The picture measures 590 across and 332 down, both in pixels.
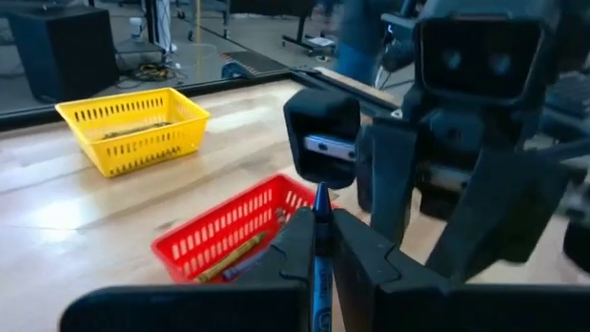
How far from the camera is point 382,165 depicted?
0.145m

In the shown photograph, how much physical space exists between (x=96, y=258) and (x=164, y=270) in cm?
6.2

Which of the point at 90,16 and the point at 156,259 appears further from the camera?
the point at 90,16

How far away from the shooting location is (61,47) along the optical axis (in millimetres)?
1955

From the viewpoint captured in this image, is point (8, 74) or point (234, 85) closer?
point (234, 85)

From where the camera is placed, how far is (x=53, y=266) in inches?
10.28

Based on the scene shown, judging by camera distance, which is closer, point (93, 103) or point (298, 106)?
point (298, 106)

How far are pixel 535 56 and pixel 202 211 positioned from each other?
0.314 meters

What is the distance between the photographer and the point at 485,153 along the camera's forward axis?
12.6cm

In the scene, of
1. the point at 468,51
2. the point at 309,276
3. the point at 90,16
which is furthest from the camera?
the point at 90,16

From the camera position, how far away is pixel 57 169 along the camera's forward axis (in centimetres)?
36.3

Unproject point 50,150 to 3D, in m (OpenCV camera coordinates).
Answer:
(-0.311, -0.020, 0.390)

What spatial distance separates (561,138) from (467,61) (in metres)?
0.760

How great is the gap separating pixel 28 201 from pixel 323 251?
361 millimetres

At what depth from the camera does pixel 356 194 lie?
0.415 meters

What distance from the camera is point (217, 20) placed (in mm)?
4686

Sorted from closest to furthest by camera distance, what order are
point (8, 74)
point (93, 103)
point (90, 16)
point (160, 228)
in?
1. point (160, 228)
2. point (93, 103)
3. point (90, 16)
4. point (8, 74)

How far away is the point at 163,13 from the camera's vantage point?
3.080 metres

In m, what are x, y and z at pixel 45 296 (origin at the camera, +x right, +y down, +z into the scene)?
(-0.196, 0.102, 0.240)

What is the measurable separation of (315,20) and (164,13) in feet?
8.648

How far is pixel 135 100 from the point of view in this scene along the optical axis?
0.438 meters

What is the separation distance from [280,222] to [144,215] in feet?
0.474

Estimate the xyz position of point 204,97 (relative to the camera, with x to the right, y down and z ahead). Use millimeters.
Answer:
(-175, -132, 596)
